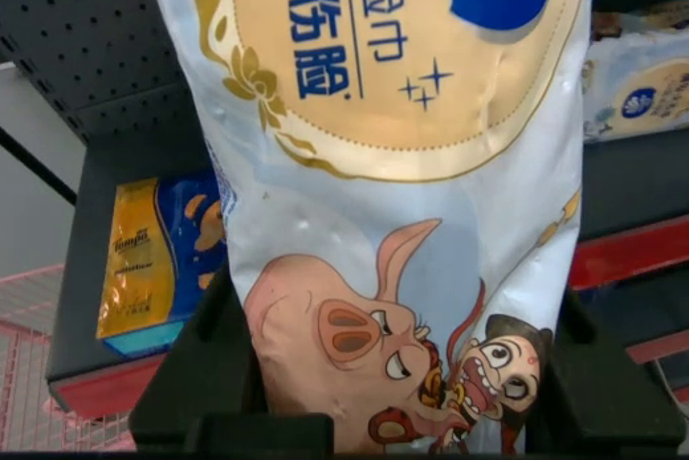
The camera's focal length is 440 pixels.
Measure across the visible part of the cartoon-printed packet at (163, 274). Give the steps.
Physical span ≈ 15.4 cm
Endpoints: (153, 353), (177, 176)
Apparent span = √((177 - 153)² + (353 - 176)²) = 179 px
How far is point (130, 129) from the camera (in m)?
0.532
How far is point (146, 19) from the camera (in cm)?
44.6
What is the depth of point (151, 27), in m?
0.453
